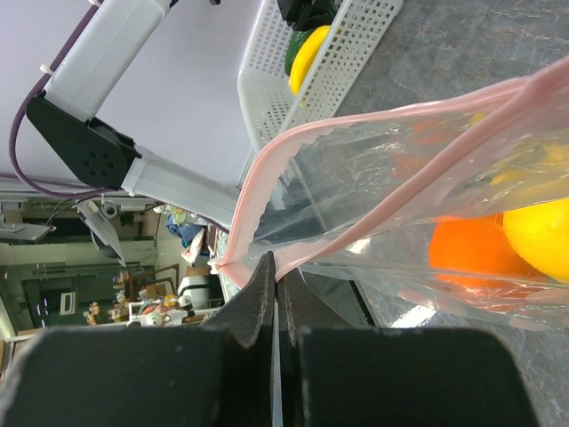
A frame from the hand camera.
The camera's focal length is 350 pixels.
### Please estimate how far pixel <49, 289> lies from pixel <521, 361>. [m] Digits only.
4.971

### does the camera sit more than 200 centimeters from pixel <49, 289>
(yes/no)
yes

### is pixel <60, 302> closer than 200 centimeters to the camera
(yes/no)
no

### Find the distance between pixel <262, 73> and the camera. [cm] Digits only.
71.6

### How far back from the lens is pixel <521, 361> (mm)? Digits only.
333

